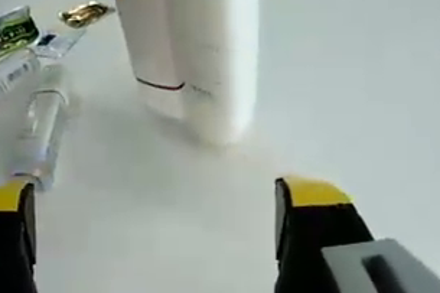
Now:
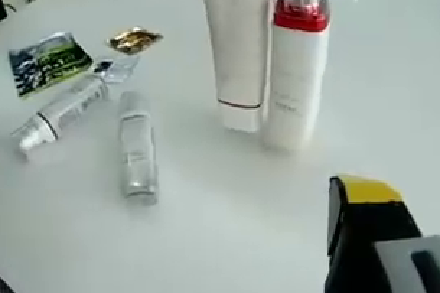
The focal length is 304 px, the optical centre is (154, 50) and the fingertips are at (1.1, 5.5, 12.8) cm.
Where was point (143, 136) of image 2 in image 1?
[46, 113]
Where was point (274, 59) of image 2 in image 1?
[182, 25]
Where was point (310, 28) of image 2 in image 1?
out of view
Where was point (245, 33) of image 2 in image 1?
out of view
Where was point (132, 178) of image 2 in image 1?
[19, 157]
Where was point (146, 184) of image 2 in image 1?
[31, 166]
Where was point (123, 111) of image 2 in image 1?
[38, 86]
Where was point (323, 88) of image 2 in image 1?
[263, 68]
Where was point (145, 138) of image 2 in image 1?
[47, 116]
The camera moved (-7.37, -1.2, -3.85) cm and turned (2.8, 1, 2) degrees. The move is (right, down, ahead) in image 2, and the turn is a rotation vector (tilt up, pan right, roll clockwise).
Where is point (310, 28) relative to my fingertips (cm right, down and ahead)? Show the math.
Same point in image 1: out of view, so can't triangulate
Depth by eye ≈ 17.3 cm
Right of the camera ≈ 9.9 cm
Down from the camera ≈ -1.4 cm
From the fingertips = (right, down, depth) - fingertips = (9.9, -1.4, 17.3) - (1.1, 5.5, 12.8) = (8.8, -6.9, 4.5) cm
Would closing now pinch that exact spot? no
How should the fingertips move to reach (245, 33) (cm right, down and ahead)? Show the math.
Same point in image 1: out of view, so can't triangulate
Depth by eye ≈ 21.5 cm
Right of the camera ≈ 6.7 cm
Down from the camera ≈ -1.2 cm
From the fingertips = (right, down, depth) - fingertips = (6.7, -1.2, 21.5) - (1.1, 5.5, 12.8) = (5.6, -6.7, 8.7) cm
Would closing now pinch that exact spot? no
